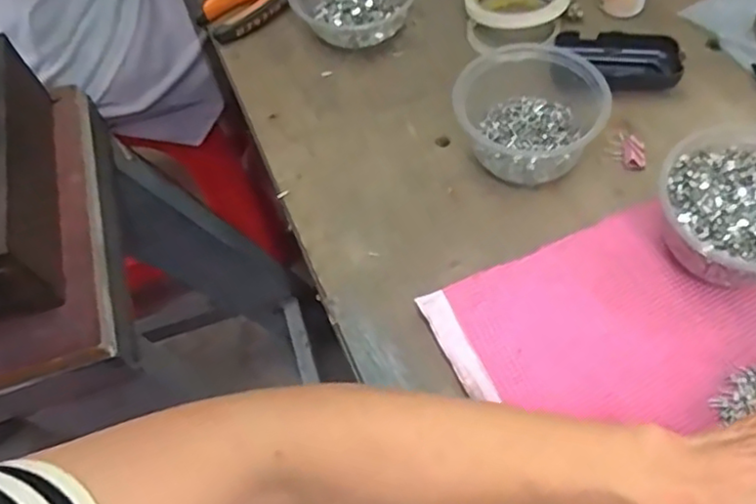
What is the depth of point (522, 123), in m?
0.49
